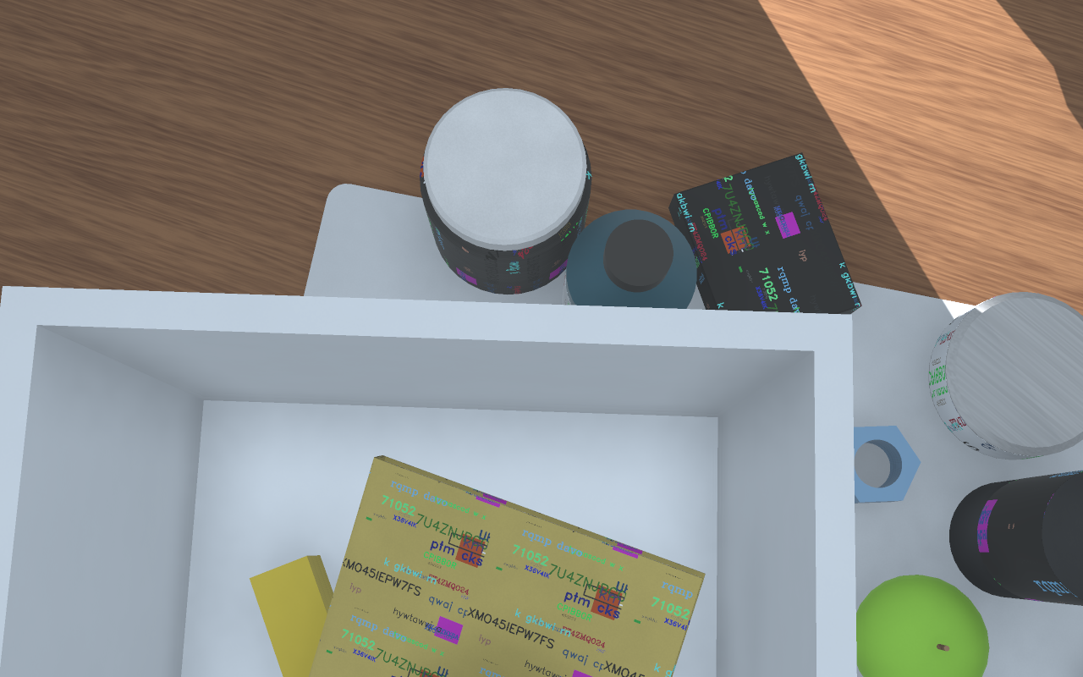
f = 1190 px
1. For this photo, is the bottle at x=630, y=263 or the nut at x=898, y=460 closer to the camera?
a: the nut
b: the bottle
b
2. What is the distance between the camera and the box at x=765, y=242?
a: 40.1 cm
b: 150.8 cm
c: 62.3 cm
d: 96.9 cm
c
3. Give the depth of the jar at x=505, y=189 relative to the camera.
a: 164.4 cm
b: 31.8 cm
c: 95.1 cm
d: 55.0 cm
d
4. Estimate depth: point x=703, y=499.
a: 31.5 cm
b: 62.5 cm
b
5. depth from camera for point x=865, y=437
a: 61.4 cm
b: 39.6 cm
a
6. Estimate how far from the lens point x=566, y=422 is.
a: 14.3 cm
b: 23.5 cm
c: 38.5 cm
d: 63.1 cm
d
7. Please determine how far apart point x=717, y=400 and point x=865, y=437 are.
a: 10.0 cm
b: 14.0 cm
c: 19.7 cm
a
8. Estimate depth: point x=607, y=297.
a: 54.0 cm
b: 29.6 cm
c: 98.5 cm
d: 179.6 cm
a
